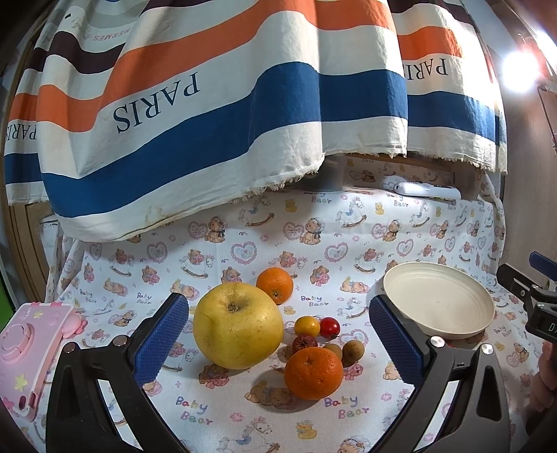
point (271, 258) depth value: 299 mm
measured depth of point (266, 275): 278 mm
point (124, 190) depth estimate: 215 mm
point (164, 179) distance to camera: 217 mm
viewer distance to point (433, 162): 428 mm
closer to viewer point (228, 305) vs point (288, 263): point (228, 305)
point (271, 258) → point (124, 190) length: 221 mm
